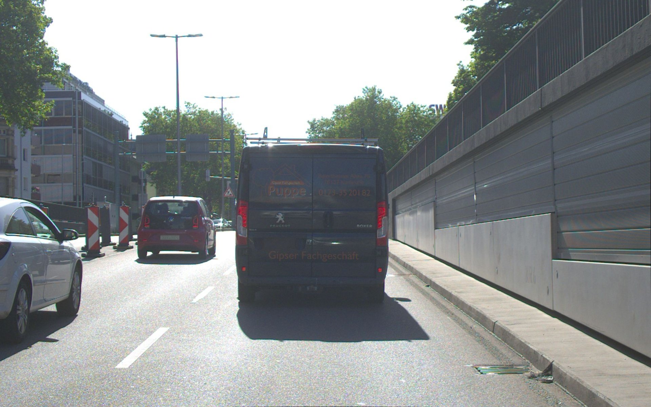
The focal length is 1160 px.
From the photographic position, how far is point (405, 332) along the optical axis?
502 inches

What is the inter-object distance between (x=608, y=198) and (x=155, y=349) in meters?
4.50

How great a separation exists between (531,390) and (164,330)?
506cm

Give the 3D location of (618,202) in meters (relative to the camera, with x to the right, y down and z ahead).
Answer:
(2.61, 0.03, 10.25)

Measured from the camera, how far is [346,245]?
48.6 ft

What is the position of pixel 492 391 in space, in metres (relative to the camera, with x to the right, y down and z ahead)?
(1.31, 1.47, 8.99)

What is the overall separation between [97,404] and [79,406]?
0.13m

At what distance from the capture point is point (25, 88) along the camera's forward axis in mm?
61519

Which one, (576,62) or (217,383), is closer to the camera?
(217,383)

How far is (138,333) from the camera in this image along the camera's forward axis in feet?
40.7

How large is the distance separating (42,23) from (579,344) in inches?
2053

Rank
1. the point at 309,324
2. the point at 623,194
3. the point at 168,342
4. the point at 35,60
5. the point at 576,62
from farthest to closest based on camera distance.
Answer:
the point at 35,60
the point at 309,324
the point at 576,62
the point at 168,342
the point at 623,194

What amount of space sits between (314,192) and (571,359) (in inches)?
226

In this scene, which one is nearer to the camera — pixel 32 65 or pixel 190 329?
pixel 190 329

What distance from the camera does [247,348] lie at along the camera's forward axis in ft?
36.9

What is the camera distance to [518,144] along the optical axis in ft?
50.1

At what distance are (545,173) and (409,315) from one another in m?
2.50

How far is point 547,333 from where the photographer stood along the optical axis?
11.2m

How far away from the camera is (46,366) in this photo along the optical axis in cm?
1006

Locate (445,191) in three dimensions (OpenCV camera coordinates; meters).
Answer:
(2.58, -0.17, 24.47)

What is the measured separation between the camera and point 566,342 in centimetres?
1068

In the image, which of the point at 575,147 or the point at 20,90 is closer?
the point at 575,147

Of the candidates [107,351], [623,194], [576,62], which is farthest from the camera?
[576,62]
